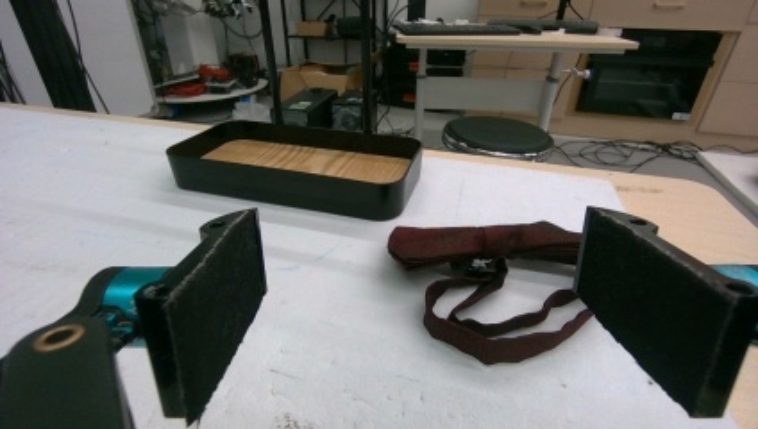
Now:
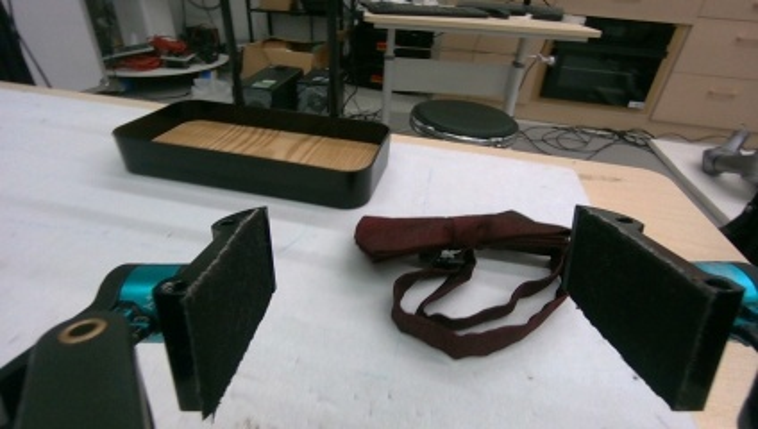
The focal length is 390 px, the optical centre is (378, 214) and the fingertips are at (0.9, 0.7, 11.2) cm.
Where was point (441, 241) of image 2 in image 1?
[473, 250]
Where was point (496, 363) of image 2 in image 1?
[528, 370]
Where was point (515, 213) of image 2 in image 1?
[548, 223]
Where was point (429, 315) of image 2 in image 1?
[461, 320]
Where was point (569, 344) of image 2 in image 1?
[605, 353]
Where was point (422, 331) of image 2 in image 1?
[454, 337]
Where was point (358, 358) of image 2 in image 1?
[391, 361]
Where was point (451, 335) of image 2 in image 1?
[482, 340]
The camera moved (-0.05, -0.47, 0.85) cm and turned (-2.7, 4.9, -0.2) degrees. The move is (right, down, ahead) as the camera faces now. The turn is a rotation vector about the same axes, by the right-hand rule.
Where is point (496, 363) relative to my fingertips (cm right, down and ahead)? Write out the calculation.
In image 1: (528, 370)
Lens distortion: small
With the camera's turn undone = (528, 370) rotated by (2.7, -4.9, 0.2) degrees = (488, 345)
Shift in y = 345 − 363 = -18 px
Pixels from centre = 345 − 214 = 131 px
Depth = (focal length × move down − pixels from centre × move ahead) ÷ shift = (390 × (-0.47) − 131 × 0.85) ÷ (-18) = (-183.3 − 111.35) ÷ (-18) = -294.65 ÷ (-18) = 16.4 cm
Right of the camera = (x − centre x) × depth ÷ focal length = (496 − 378) × 16.4 ÷ 390 = 5.0 cm
Down from the camera = (y − centre y) × depth ÷ focal length = (363 − 214) × 16.4 ÷ 390 = 6.3 cm
Offset = (right, down, depth) − fingertips = (5.0, 6.3, 16.4) − (0.9, 0.7, 11.2) = (4.1, 5.6, 5.2) cm
Between the fingers? no
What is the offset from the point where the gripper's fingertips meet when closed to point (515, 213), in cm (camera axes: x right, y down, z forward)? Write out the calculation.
In image 1: (548, 223)
Lens distortion: small
With the camera's turn undone = (548, 223) rotated by (2.7, -4.9, 0.2) degrees = (510, 205)
Shift in y = 205 − 213 = -8 px, too small to triangulate
Estimated depth ≈ 22.9 cm
Right of the camera = (x − centre x) × depth ÷ focal length = (515 − 378) × 22.9 ÷ 390 = 8.0 cm
Down from the camera = (y − centre y) × depth ÷ focal length = (213 − 214) × 22.9 ÷ 390 = -0.1 cm
Offset = (right, down, depth) − fingertips = (8.0, -0.1, 22.9) − (0.9, 0.7, 11.2) = (7.1, -0.8, 11.7) cm
Between the fingers? no
